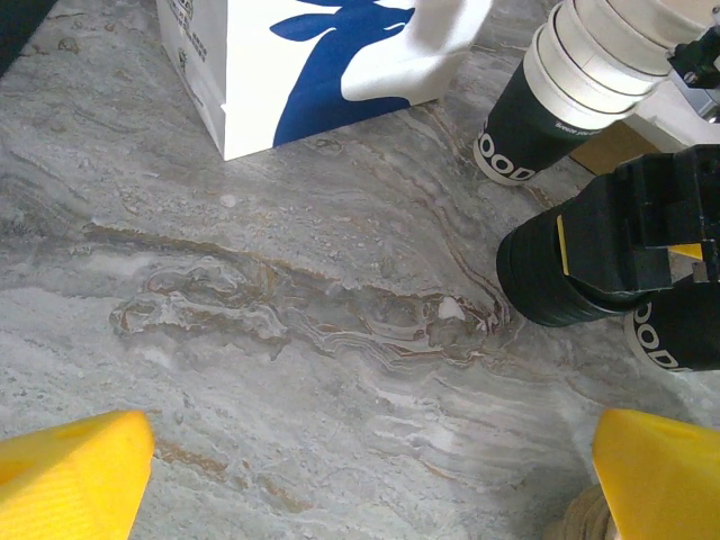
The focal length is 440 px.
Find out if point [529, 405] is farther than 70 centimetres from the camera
No
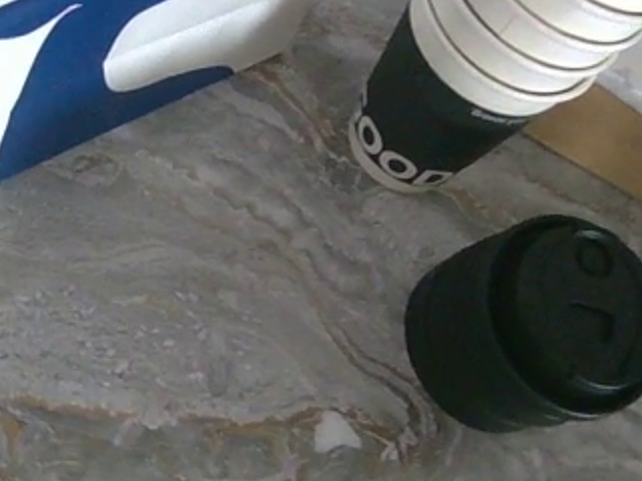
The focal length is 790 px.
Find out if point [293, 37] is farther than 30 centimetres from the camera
Yes
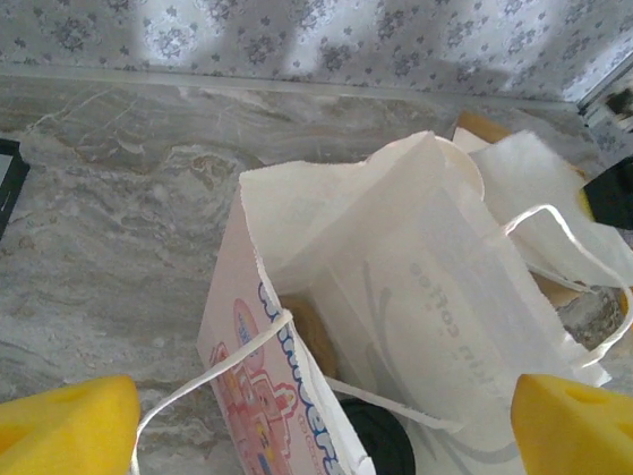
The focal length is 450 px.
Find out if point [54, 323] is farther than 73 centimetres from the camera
No
